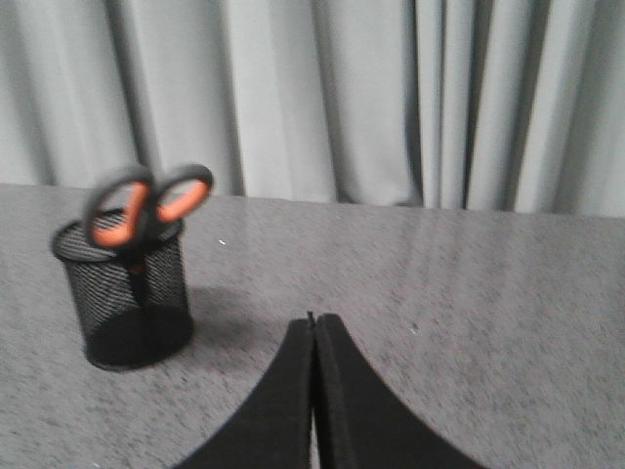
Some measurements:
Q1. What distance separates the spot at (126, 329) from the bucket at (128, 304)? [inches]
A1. Approximately 0.8 inches

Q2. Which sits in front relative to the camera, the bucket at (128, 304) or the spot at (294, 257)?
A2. The bucket at (128, 304)

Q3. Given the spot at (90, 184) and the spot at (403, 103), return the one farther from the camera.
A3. The spot at (90, 184)

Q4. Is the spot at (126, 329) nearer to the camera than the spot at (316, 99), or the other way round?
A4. The spot at (126, 329)

